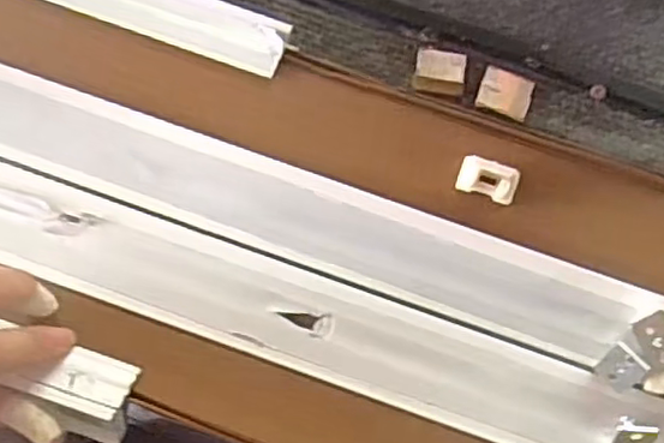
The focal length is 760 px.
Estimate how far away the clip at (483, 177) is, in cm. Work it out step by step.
Edge pixels: (458, 170), (516, 190)
Real size ≈ 2.6 cm
Size in the image = √((516 - 458)² + (190 - 170)²) = 61 px
Depth = focal length × real size / size in the image = 760 × 2.6 / 61 = 32.4 cm
